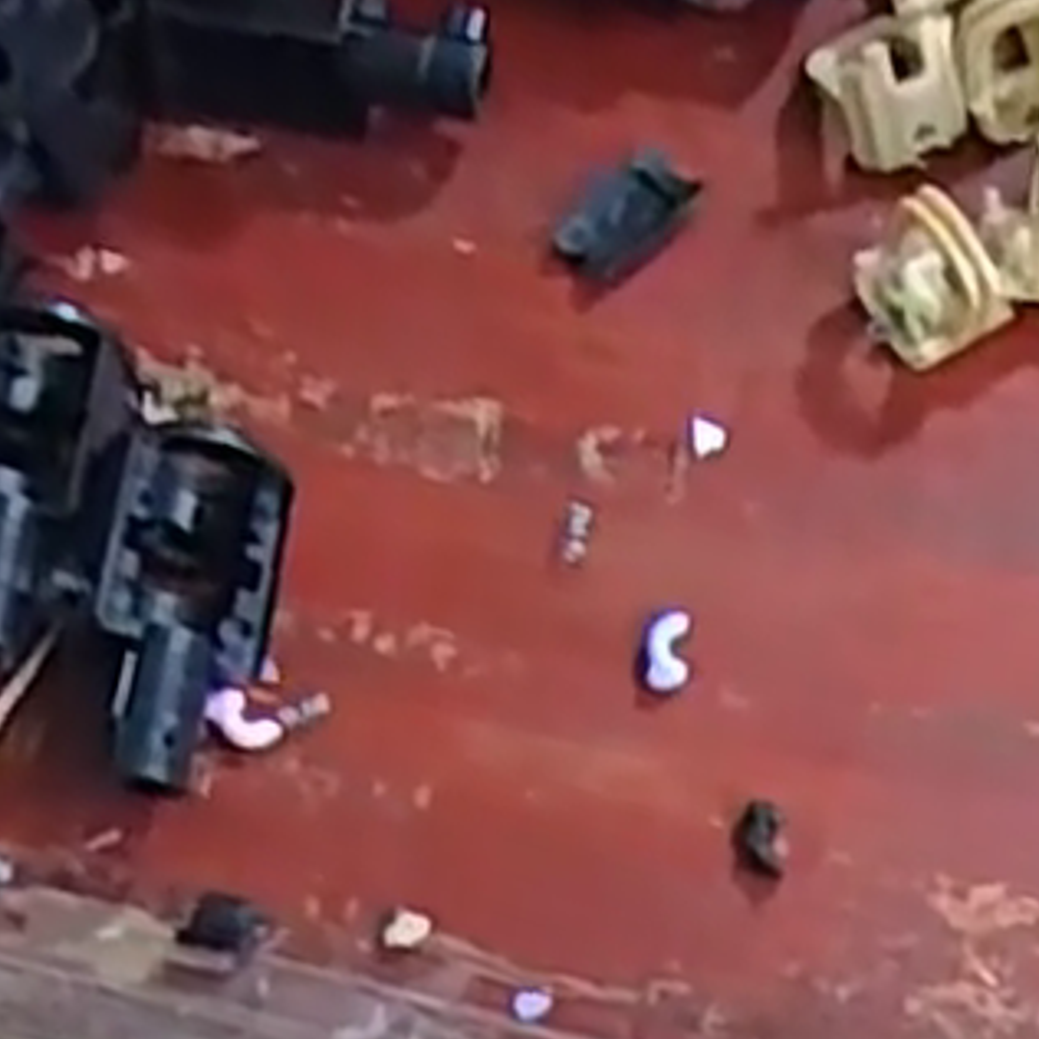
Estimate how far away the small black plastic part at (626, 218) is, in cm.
35.1
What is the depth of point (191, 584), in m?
0.306
